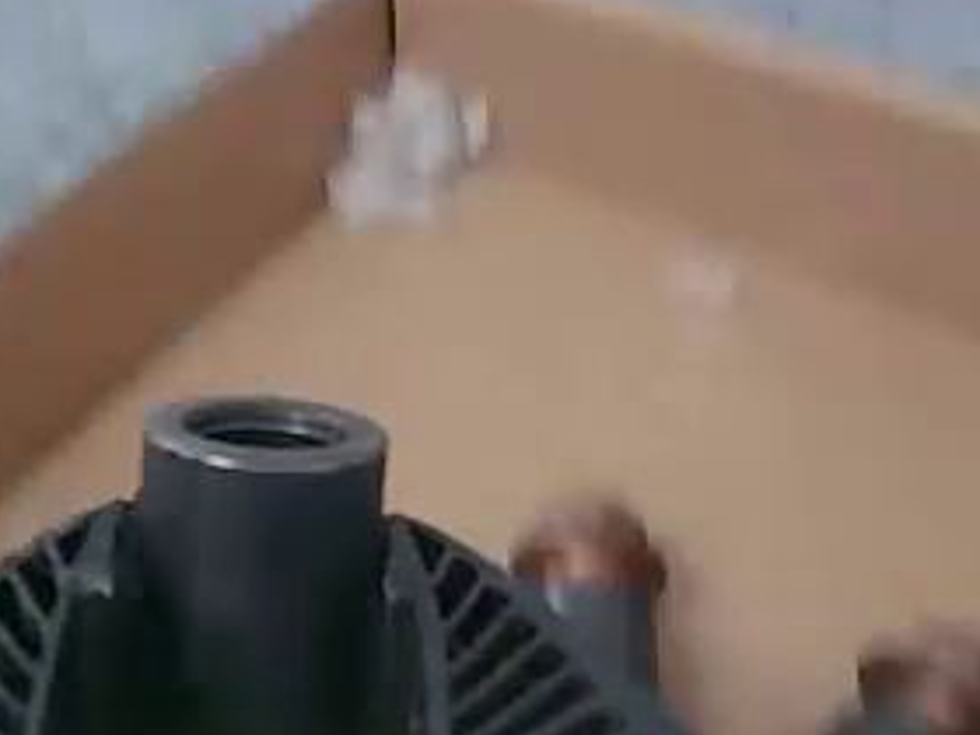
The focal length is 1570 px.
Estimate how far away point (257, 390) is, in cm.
25.6
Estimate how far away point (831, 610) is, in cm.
21.5
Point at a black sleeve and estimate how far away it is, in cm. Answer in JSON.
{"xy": [253, 656], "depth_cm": 11.0}
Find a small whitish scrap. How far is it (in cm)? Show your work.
Pixel: (407, 138)
Edge pixels: (376, 223), (444, 77)
Size in pixels = √((444 − 376)² + (223 − 77)²) = 161 px
Actual size ≈ 2.9 cm
Depth = focal length × actual size ÷ size in pixels = 1570 × 2.9 ÷ 161 = 28.3 cm
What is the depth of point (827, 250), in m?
0.255
